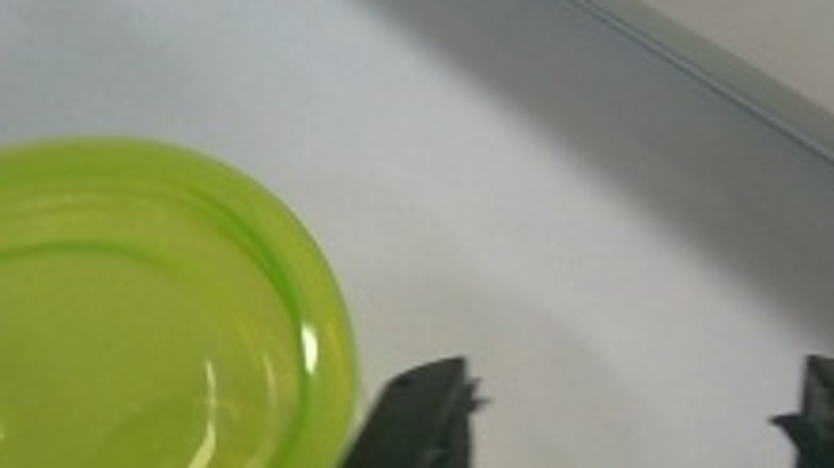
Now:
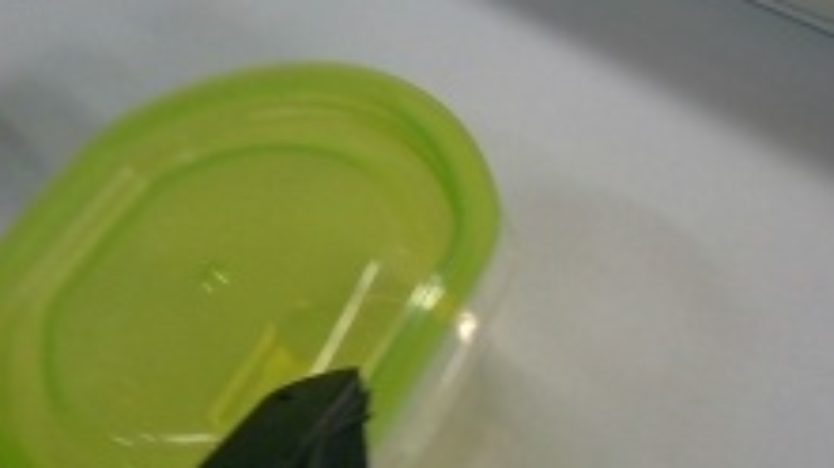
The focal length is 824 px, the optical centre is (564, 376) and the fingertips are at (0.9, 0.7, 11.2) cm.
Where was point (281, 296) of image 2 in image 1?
[68, 450]
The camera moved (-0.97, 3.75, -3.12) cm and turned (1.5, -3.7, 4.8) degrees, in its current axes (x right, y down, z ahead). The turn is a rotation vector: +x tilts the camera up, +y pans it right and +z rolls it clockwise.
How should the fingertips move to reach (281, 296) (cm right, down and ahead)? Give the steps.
In image 1: (68, 450)
Lens distortion: small
Without the rotation = (68, 450) rotated by (-1.5, 3.7, -4.8) degrees = (145, 507)
Disparity in y = 507 - 296 = 211 px
Pixels from centre = 507 - 376 = 131 px
Depth = (focal length * move down - pixels from centre * move ahead) / disparity = (824 * 3.75 - 131 * (-3.12)) / 211 = (3090 - (-408.72)) / 211 = 3498.72 / 211 = 16.6 cm
Right of the camera = (x - centre x) * depth / focal length = (281 - 564) * 16.6 / 824 = -5.7 cm
Down from the camera = (y - centre y) * depth / focal length = (296 - 376) * 16.6 / 824 = -1.6 cm
From the fingertips = (right, down, depth) - fingertips = (-5.7, -1.6, 16.6) - (0.9, 0.7, 11.2) = (-6.6, -2.3, 5.4) cm
Would the fingertips close on that exact spot? no
